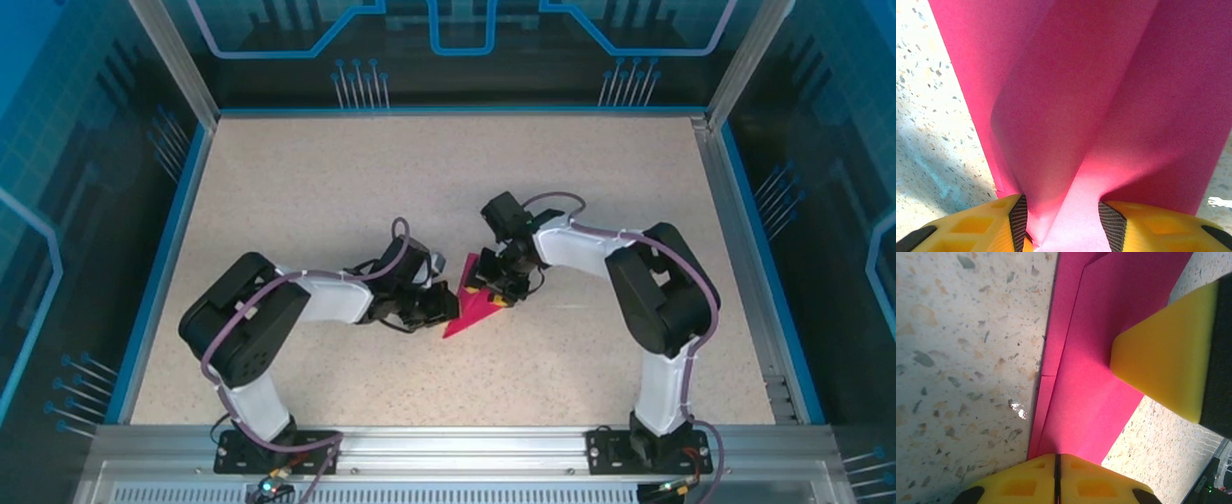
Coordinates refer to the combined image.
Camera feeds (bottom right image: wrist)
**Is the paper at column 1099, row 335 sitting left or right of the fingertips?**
right

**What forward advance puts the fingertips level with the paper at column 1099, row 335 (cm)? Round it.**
2

